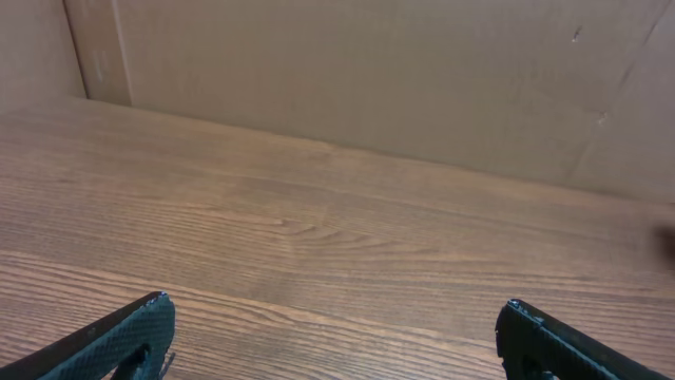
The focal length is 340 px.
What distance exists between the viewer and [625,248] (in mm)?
471

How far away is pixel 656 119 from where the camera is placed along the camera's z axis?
1.793ft

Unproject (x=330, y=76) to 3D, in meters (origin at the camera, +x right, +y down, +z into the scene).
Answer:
(-0.014, -0.191, 0.571)

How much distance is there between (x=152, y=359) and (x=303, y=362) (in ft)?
0.637

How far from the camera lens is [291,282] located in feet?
1.068

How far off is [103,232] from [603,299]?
1.758 ft

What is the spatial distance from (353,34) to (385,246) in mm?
340

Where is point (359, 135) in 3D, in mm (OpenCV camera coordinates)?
(36, -99, 617)

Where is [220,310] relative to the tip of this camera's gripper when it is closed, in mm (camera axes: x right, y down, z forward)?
(-98, 67, 190)

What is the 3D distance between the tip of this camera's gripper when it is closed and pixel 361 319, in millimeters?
221

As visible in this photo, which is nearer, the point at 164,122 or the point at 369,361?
the point at 369,361

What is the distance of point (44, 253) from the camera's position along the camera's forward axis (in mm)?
308

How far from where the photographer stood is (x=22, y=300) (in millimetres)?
266

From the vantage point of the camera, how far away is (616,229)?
51.5 cm

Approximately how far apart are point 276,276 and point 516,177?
0.494 meters

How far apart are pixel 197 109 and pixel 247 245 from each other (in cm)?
37.8

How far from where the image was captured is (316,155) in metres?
0.574

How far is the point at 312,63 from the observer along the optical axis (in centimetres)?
56.4

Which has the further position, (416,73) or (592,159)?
(592,159)

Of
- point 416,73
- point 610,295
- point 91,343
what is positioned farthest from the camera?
point 416,73

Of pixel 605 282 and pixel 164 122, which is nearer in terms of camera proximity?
pixel 605 282

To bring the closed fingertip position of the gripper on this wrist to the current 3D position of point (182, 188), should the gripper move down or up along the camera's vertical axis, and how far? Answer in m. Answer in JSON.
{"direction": "up", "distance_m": 0.037}

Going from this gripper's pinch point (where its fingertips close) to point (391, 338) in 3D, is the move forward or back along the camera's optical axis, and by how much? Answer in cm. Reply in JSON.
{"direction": "forward", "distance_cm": 19.4}

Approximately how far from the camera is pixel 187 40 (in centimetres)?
57.1

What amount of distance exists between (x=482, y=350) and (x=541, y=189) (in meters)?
0.410

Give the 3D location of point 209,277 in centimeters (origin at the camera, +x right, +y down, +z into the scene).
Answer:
(-12.0, 7.9, 31.5)

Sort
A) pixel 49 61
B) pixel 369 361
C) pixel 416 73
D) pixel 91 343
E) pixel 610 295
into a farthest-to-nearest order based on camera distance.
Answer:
pixel 49 61 → pixel 416 73 → pixel 610 295 → pixel 369 361 → pixel 91 343
